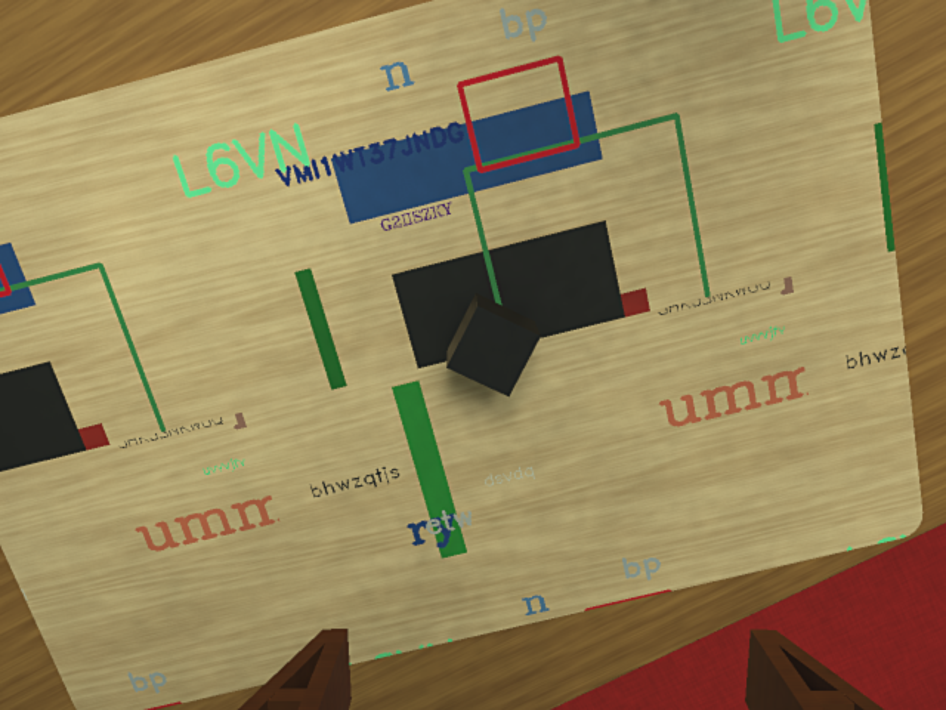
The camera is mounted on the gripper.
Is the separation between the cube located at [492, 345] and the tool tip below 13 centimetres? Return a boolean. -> false
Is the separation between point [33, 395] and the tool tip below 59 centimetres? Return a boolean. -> true
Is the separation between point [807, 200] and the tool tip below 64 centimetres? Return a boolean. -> true
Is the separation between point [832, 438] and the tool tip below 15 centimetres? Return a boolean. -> false
